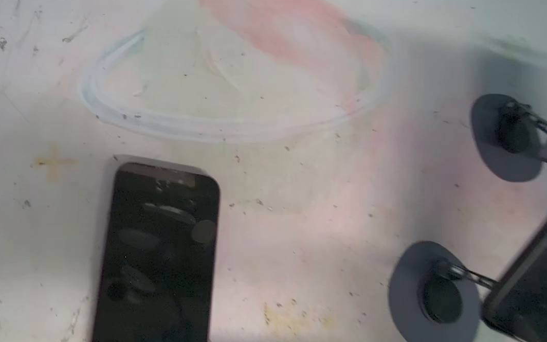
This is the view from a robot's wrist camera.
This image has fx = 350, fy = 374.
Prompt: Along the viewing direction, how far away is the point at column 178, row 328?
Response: 19.9 cm.

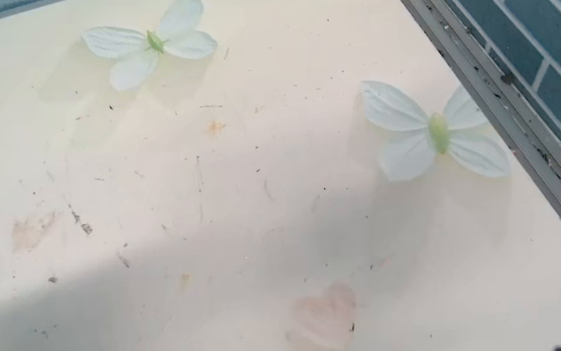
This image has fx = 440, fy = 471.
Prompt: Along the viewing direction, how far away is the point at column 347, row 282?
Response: 26.6 cm.

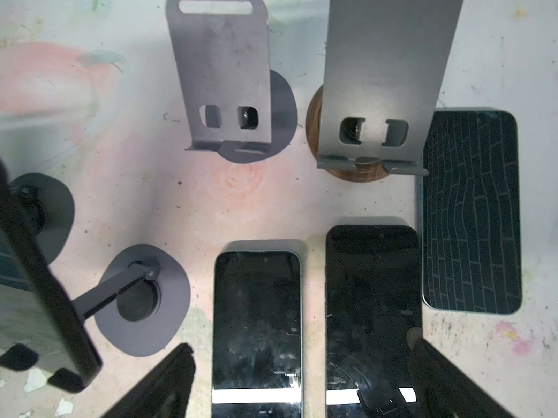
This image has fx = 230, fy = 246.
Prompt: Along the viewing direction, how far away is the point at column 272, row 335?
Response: 18.4 cm.

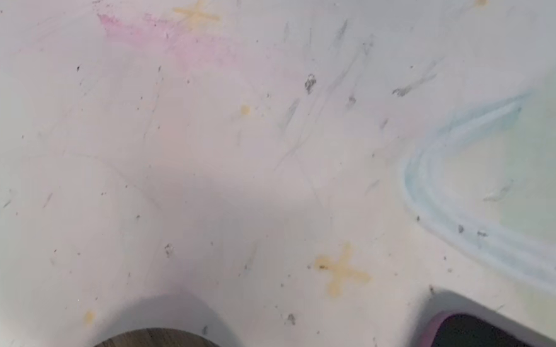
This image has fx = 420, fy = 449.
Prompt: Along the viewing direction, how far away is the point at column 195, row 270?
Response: 18.5 cm.

